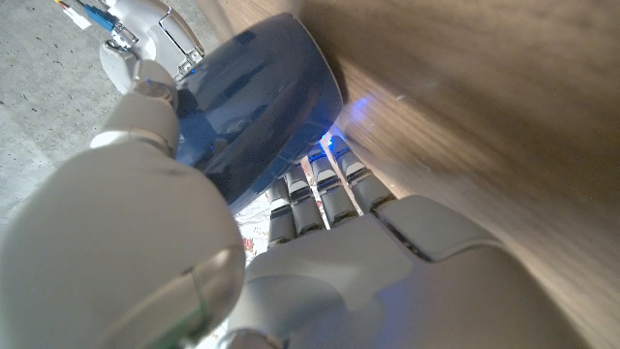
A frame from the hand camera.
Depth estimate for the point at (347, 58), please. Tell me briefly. Roughly 109 mm from the viewpoint.
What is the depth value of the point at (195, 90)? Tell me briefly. Estimated at 95 mm.
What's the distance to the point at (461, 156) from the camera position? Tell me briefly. Roughly 81 mm from the viewpoint.
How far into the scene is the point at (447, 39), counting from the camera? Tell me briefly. It's 61 mm away.
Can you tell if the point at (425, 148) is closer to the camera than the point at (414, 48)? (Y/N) N
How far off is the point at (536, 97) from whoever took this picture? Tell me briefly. Its depth is about 51 mm.
